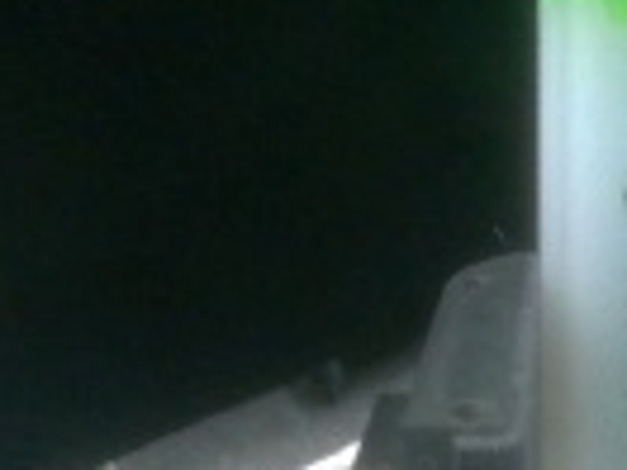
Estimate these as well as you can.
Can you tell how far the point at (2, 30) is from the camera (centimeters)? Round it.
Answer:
I'd say 80 cm.
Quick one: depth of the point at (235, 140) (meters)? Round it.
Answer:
Roughly 0.89 m from the viewpoint.
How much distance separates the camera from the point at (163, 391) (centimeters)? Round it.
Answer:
It's 94 cm away.
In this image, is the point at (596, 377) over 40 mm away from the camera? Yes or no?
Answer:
yes
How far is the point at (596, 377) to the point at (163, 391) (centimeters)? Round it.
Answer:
About 87 cm apart.
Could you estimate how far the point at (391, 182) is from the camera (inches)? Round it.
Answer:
About 38 in from the camera.
